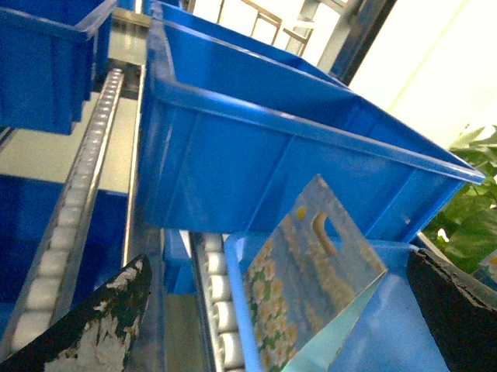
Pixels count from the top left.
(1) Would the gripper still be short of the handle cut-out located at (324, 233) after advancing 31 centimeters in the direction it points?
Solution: no
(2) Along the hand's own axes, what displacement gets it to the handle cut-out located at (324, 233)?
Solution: right: 47 millimeters, down: 90 millimeters, forward: 130 millimeters
